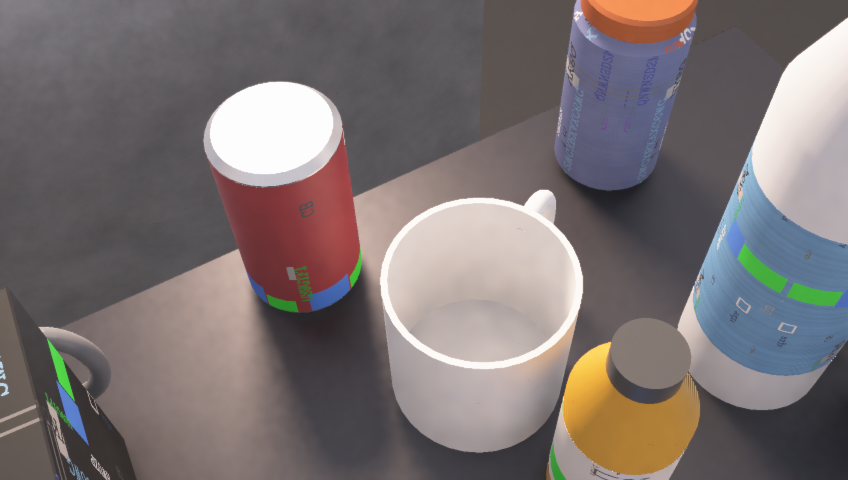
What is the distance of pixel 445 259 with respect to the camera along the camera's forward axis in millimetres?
467

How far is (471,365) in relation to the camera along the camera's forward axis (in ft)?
1.255

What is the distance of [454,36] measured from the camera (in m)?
1.023

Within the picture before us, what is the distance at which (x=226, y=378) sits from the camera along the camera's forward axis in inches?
19.11

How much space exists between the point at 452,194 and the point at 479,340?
105 mm

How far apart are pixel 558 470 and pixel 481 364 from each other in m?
0.072

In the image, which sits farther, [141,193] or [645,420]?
[141,193]

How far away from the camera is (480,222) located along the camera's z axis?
1.459 ft

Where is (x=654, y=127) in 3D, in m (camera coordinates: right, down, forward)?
(0.130, -0.063, 0.506)

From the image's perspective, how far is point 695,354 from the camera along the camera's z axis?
467 millimetres

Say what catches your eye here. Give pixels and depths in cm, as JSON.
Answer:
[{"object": "bottle", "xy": [627, 407], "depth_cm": 34.6}, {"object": "can", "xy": [287, 193], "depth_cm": 41.6}]

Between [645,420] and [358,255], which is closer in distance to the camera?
[645,420]

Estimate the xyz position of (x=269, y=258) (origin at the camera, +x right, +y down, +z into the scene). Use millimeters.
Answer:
(-79, 9, 460)

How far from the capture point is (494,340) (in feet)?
1.608

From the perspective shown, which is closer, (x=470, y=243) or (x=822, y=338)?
(x=822, y=338)

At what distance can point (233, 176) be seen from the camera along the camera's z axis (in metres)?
0.412

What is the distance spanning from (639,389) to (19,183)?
71.8 cm

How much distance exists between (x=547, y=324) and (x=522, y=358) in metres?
0.100
